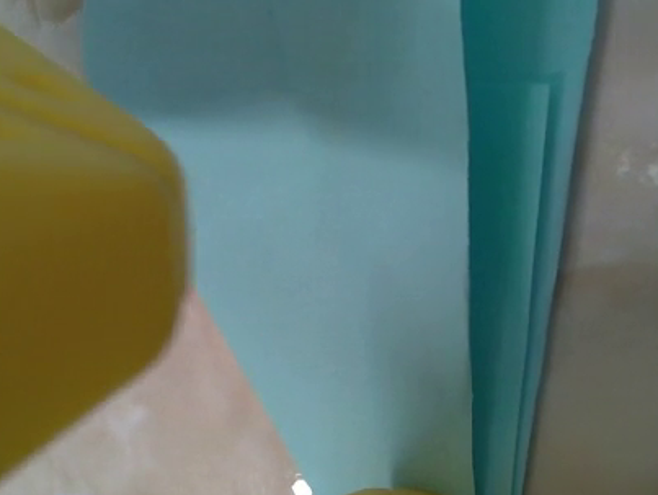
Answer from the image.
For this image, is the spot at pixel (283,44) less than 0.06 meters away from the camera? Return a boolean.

false

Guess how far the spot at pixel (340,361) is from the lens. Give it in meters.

0.093 meters

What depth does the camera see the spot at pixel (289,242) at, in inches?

3.8 inches

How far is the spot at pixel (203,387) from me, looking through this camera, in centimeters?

11.5 centimeters

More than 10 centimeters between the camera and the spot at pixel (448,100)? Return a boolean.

false

